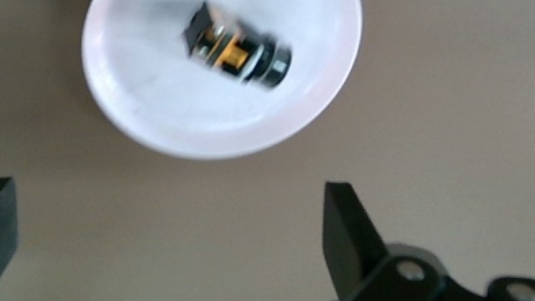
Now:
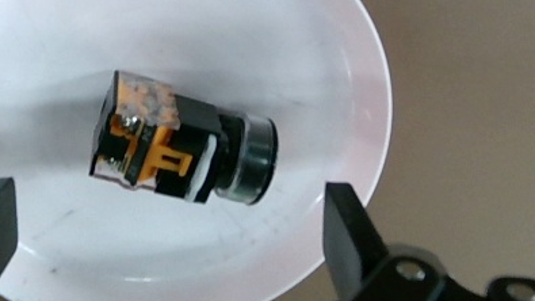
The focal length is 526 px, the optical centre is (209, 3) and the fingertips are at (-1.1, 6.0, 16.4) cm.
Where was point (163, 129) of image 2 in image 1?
[234, 39]
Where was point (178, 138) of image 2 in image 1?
[241, 46]
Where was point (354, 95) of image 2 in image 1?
[335, 43]
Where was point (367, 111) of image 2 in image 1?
[341, 53]
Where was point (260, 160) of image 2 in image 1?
[279, 68]
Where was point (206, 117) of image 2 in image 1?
[256, 37]
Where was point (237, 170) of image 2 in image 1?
[266, 71]
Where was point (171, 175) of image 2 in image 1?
[231, 66]
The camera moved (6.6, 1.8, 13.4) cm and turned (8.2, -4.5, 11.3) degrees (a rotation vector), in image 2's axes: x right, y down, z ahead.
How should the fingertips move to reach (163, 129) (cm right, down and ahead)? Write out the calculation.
Match in image 1: (234, 39)
Lens distortion: small
Without the rotation = (234, 39) rotated by (-8.2, 4.5, -11.3) degrees = (291, 106)
Disparity in x = 291 - 163 = 128 px
Pixels from centre = 291 - 209 = 82 px
Depth = (focal length * move right - pixels from centre * move ahead) / disparity = (526 * 6.6 - 82 * 13.4) / 128 = (3471.6 - 1098.8) / 128 = 2372.8 / 128 = 18.5 cm
Right of the camera = (x - centre x) * depth / focal length = (163 - 209) * 18.5 / 526 = -1.6 cm
Down from the camera = (y - centre y) * depth / focal length = (129 - 3) * 18.5 / 526 = 4.4 cm
Offset = (right, down, depth) - fingertips = (-1.6, 4.4, 18.5) - (-1.1, 6.0, 16.4) = (-0.5, -1.6, 2.1) cm
Would closing now pinch that exact spot? no
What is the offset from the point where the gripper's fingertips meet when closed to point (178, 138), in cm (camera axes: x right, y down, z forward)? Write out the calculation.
Match in image 1: (241, 46)
Lens distortion: small
Without the rotation = (241, 46) rotated by (-8.2, 4.5, -11.3) degrees = (299, 112)
Disparity in x = 299 - 178 = 121 px
Pixels from centre = 299 - 209 = 90 px
Depth = (focal length * move right - pixels from centre * move ahead) / disparity = (526 * 6.6 - 90 * 13.4) / 121 = (3471.6 - 1206) / 121 = 2265.6 / 121 = 18.7 cm
Right of the camera = (x - centre x) * depth / focal length = (178 - 209) * 18.7 / 526 = -1.1 cm
Down from the camera = (y - centre y) * depth / focal length = (138 - 3) * 18.7 / 526 = 4.8 cm
Offset = (right, down, depth) - fingertips = (-1.1, 4.8, 18.7) - (-1.1, 6.0, 16.4) = (0.0, -1.2, 2.3) cm
Would closing now pinch that exact spot? no
